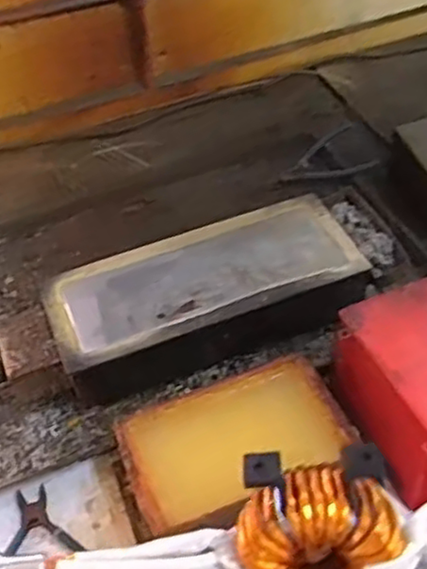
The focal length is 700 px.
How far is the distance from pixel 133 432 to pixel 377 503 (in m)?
0.362

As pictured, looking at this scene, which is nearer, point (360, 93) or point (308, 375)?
point (308, 375)

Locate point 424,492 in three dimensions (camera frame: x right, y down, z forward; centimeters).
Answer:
(18.2, 17.9, 59.9)

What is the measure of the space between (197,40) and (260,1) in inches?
4.89

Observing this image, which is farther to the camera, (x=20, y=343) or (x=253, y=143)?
(x=253, y=143)

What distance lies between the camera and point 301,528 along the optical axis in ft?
1.020

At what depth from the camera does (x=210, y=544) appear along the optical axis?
1.149ft

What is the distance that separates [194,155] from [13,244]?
30.6 cm

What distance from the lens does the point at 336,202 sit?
34.03 inches

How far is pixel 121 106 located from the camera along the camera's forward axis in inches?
47.57

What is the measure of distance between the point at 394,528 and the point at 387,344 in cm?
33.4

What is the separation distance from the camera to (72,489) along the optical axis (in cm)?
68.8

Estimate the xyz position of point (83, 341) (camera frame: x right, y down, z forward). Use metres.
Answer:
(-0.134, 0.059, 0.715)

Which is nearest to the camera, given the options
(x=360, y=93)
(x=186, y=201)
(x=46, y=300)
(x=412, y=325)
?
(x=412, y=325)

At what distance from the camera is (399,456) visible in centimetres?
65.1

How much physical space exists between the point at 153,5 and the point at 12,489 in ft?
2.559

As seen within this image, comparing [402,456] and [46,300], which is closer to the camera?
[402,456]

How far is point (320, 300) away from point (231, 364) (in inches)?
4.81

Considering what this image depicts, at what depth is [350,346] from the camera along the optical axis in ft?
2.188

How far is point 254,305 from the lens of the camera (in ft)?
2.400

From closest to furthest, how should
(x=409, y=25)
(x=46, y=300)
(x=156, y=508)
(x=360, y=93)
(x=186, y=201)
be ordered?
(x=156, y=508) → (x=46, y=300) → (x=186, y=201) → (x=360, y=93) → (x=409, y=25)

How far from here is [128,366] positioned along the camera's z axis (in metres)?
0.753

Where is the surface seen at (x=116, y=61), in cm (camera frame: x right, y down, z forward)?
(-15.9, -36.5, 114.8)
